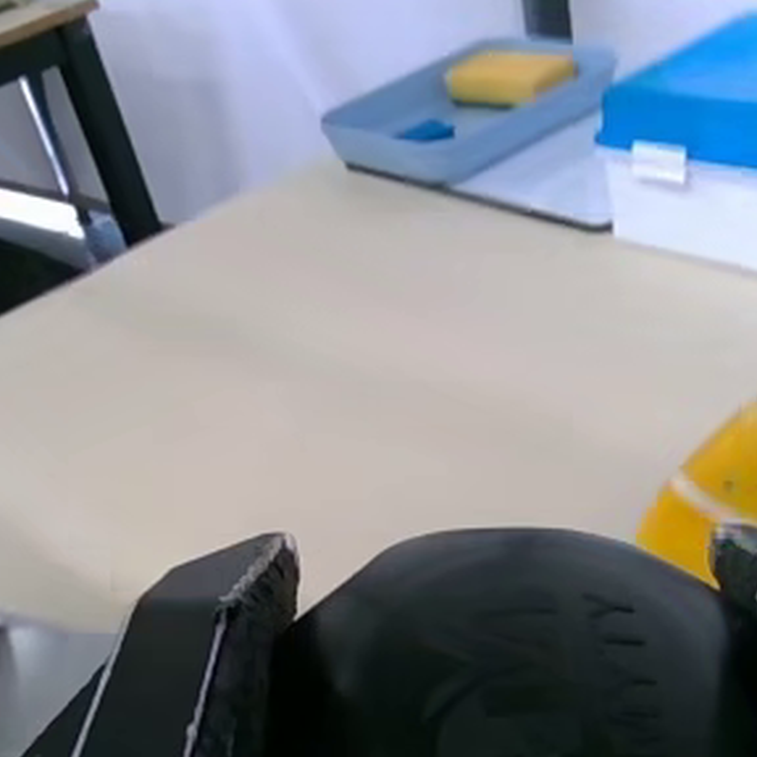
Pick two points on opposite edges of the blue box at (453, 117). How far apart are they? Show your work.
Real span ≈ 22.5 cm
Opposite edges: (354, 164), (601, 49)
Span in the image = √((601 − 354)² + (164 − 49)²) = 272 px
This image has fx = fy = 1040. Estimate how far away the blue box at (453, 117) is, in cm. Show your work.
Distance from the camera = focal length × real span / span in the image = 1040 × 22.5 / 272 = 86.0 cm
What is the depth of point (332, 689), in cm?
7.9
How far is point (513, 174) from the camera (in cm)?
76.2
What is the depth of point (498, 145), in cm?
78.0
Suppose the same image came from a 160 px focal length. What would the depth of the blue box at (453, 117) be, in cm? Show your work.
Distance from the camera = focal length × real span / span in the image = 160 × 22.5 / 272 = 13.2 cm
